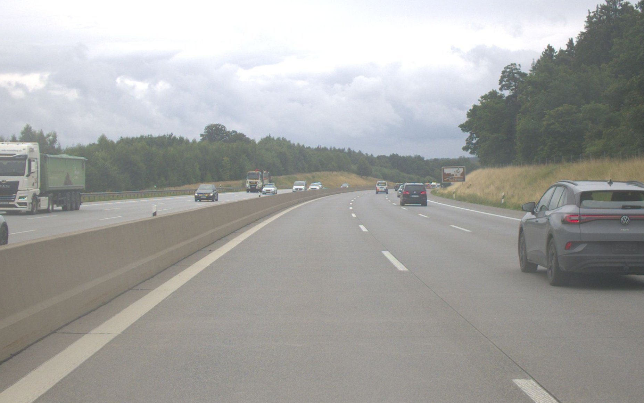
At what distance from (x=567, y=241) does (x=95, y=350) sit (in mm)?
9106

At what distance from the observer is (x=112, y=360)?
399 inches

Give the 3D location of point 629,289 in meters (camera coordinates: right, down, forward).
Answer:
(4.51, 1.28, 17.46)

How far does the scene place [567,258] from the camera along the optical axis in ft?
57.8

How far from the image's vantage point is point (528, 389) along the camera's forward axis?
895 centimetres

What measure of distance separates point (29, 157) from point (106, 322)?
52416 millimetres

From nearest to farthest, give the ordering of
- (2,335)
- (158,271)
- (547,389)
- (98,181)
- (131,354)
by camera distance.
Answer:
(547,389)
(2,335)
(131,354)
(158,271)
(98,181)

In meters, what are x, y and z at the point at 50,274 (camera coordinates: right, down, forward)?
(-2.73, 0.73, 11.93)

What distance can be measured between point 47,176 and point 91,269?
2009 inches

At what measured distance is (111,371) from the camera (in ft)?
31.4

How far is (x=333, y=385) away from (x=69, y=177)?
2409 inches

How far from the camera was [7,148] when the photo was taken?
208 ft

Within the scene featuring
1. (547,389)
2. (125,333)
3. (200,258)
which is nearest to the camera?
(547,389)

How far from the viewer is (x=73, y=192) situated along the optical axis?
7077 centimetres

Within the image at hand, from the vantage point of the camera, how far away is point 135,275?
16762 millimetres

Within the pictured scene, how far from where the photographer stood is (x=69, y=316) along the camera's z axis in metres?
12.2

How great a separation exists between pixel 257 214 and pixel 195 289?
26.9m

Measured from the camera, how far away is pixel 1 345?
9705 millimetres

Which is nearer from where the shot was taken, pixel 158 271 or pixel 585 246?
pixel 585 246

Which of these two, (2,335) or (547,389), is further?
(2,335)

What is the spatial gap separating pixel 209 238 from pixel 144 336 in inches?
608

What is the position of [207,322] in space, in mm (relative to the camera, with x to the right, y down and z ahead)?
(-1259, 1310, 13037)

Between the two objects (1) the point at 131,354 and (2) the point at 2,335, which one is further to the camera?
(1) the point at 131,354
